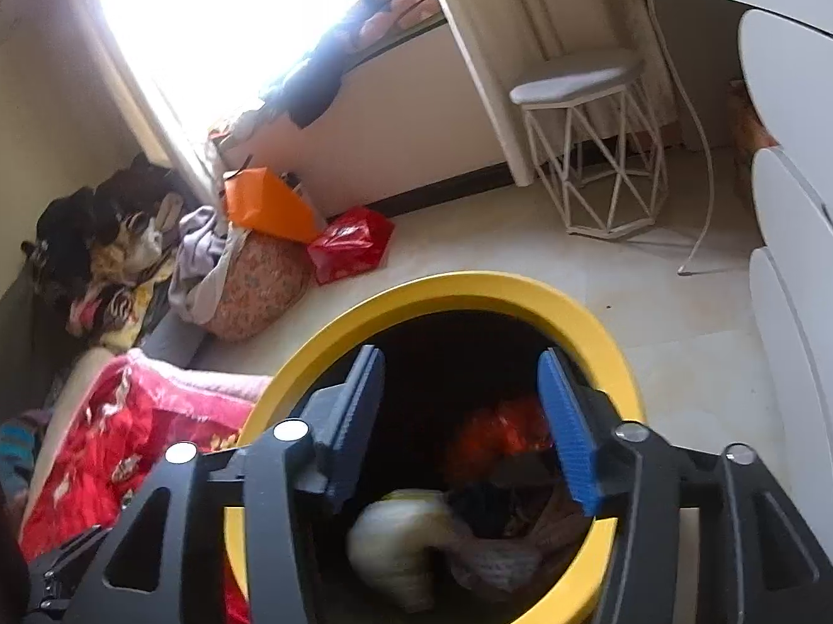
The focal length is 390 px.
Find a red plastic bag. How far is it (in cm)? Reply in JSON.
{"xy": [350, 247], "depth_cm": 142.8}
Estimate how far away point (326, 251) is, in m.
1.454
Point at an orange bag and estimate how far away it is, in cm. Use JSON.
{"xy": [259, 199], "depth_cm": 135.5}
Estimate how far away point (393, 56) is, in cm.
116.3
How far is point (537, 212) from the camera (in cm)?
122.9
